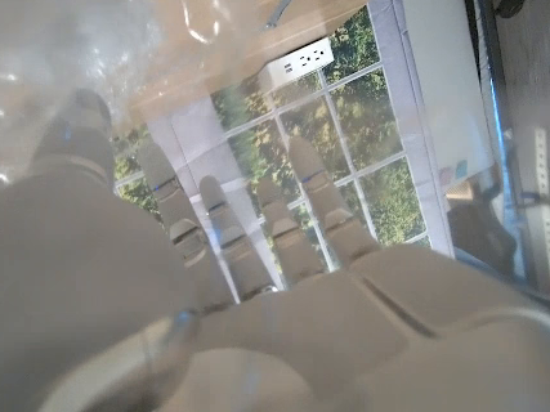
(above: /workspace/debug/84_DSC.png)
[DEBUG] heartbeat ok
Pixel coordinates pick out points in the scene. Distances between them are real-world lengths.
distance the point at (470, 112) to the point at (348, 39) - 1.305 meters
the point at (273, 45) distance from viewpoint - 0.491 meters
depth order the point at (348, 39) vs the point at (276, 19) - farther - The point at (348, 39)
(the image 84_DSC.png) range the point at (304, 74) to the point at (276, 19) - 0.245 meters
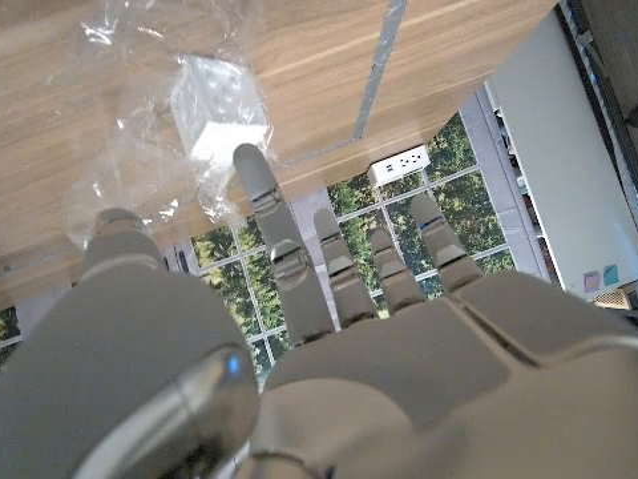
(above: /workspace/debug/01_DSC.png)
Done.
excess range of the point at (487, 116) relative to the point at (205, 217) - 0.108 meters
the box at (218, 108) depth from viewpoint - 0.230 meters
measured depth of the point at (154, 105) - 0.258 meters
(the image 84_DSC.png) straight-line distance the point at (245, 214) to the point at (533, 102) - 1.549 meters
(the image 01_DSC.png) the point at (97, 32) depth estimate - 0.182 meters
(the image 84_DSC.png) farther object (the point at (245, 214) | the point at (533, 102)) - The point at (533, 102)
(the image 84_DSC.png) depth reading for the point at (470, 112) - 1.704 meters
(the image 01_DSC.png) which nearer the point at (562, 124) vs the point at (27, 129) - The point at (27, 129)
